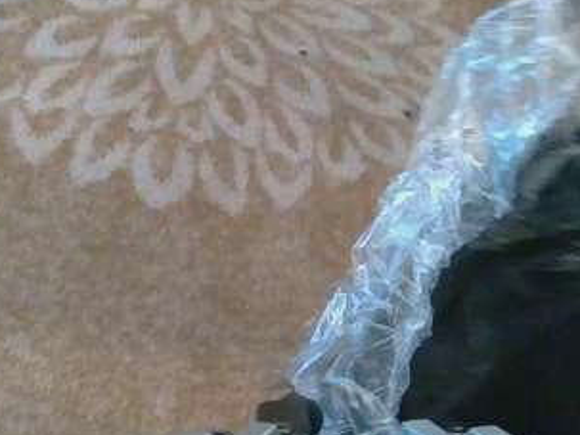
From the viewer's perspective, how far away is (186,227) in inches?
19.11

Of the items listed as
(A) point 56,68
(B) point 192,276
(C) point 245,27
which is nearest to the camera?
(B) point 192,276

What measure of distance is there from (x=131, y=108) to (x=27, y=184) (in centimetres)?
9.6

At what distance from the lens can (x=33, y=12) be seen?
55.7 cm

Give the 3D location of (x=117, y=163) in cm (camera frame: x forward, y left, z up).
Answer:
(50.0, 11.4, 3.5)

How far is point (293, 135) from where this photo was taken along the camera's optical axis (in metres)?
0.552

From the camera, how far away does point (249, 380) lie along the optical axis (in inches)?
17.25

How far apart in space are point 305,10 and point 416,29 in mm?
99

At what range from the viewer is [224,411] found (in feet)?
1.391

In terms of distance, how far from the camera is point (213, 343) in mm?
445

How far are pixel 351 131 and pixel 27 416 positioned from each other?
0.305 meters

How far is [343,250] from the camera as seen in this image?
50.7cm

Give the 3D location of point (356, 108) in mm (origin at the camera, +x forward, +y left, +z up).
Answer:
(584, -51, 84)

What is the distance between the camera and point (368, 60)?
61.6cm

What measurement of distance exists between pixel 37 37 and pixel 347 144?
237 millimetres

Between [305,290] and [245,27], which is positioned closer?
[305,290]

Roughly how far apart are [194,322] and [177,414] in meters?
0.058

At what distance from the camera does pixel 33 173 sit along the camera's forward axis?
1.576 ft

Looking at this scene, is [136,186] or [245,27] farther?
[245,27]

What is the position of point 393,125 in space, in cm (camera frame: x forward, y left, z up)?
(58.2, -7.9, 7.0)

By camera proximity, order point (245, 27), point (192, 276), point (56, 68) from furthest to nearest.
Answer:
point (245, 27), point (56, 68), point (192, 276)

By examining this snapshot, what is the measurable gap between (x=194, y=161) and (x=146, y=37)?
0.120 m
